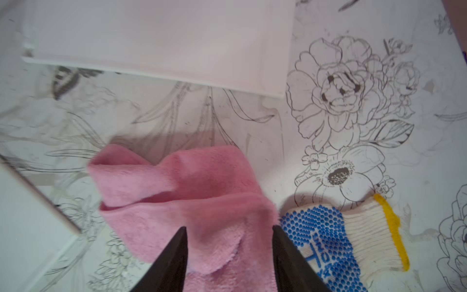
The cloth located at (189,182) sits 2.4 inches from the gripper's fingertips.
